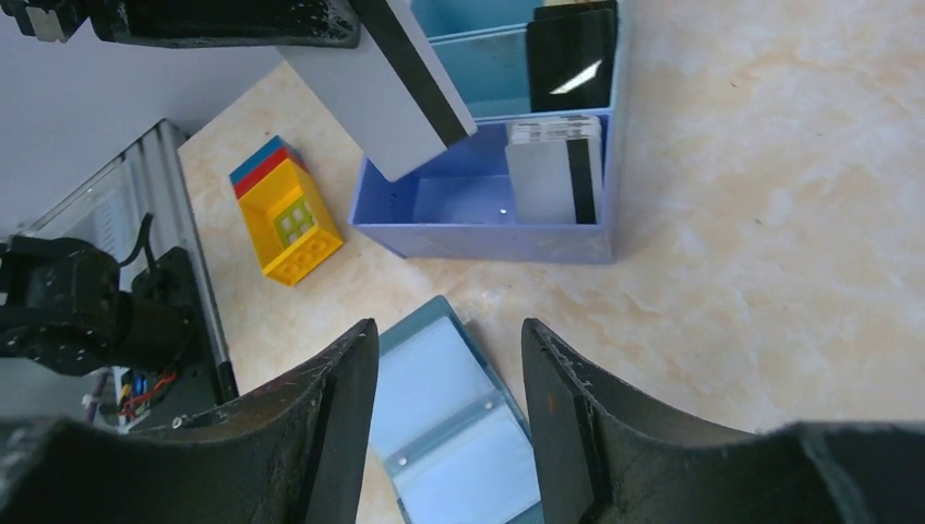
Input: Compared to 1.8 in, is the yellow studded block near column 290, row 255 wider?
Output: Yep
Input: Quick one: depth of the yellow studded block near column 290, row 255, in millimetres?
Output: Estimated at 387 mm.
